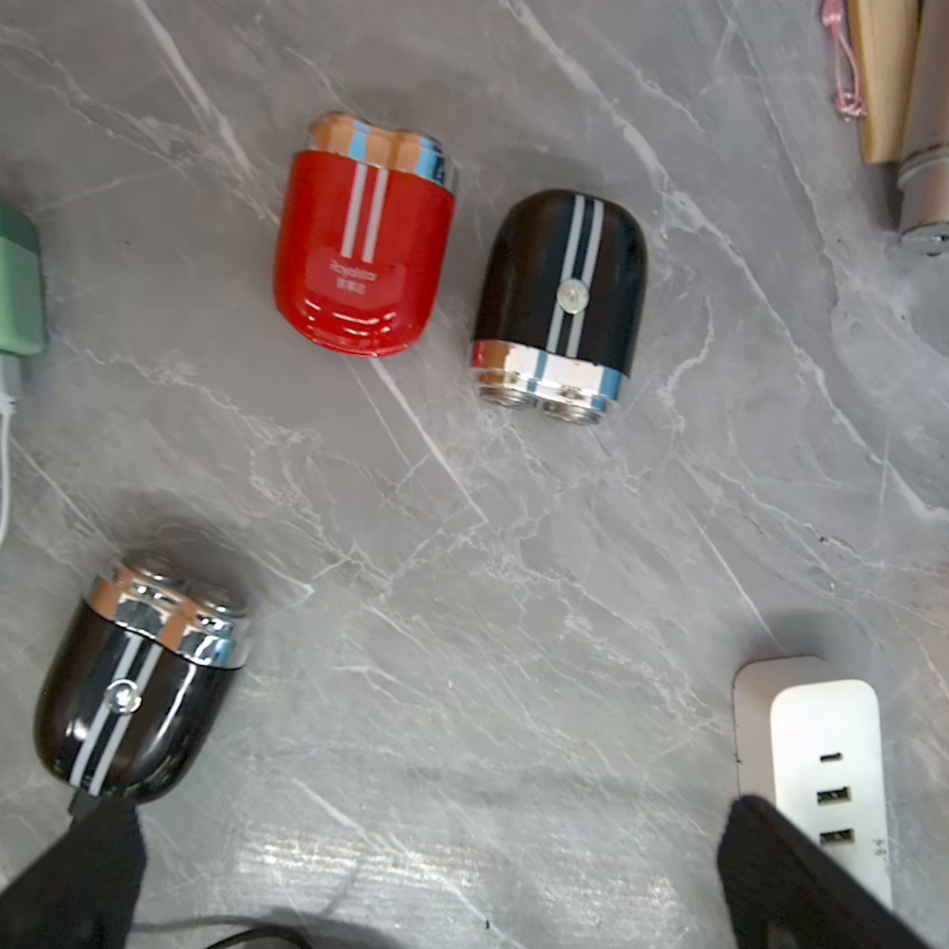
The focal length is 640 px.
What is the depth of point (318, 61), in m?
0.234
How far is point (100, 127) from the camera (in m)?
0.229
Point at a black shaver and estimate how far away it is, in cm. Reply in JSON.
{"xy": [158, 634], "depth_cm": 19.9}
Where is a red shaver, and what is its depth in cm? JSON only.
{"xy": [372, 189], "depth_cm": 20.3}
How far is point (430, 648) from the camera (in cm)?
23.8
